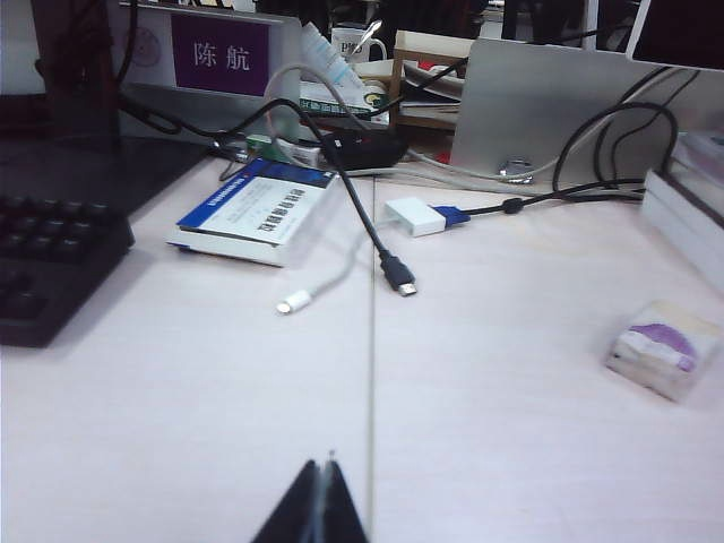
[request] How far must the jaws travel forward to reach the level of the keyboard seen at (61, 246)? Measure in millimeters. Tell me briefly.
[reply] 250 mm forward.
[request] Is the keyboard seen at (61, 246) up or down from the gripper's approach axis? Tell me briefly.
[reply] It's down.
